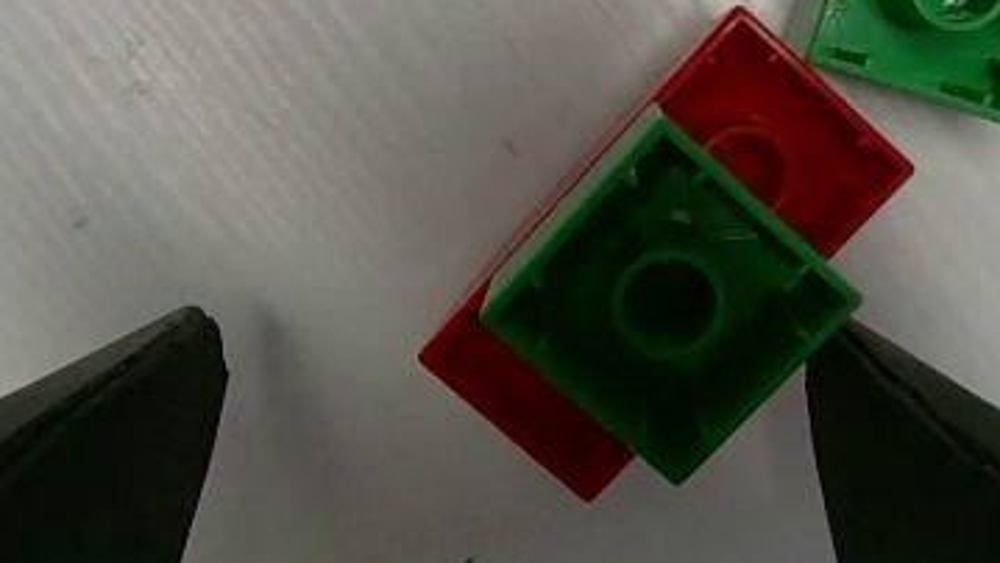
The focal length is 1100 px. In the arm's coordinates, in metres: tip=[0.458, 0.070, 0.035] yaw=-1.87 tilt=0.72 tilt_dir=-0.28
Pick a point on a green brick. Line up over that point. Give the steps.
Green brick: at (658, 296)
Spot straight below the gripper: (511, 335)
Offset right in the picture ≈ 0.019 m
Offset up in the picture ≈ 0.011 m
Picture right, in the arm's axes = (cos(yaw), sin(yaw)) = (cos(-1.87), sin(-1.87)) = (-0.295, -0.956)
Picture up, in the arm's axes = (-sin(yaw), cos(yaw)) = (0.956, -0.295)
Move = offset right × picture right + offset up × picture up = 0.019 × (-0.295, -0.956) + 0.011 × (0.956, -0.295) = (0.005, -0.021) m
Goal = tip + move = (0.458, 0.070) + (0.005, -0.021) = (0.463, 0.049) m
Distance to move = √(0.005² + (-0.021)²) = 0.022 m
Already lined up (within 0.02 m)? 0.022 ≥ 0.02, so no
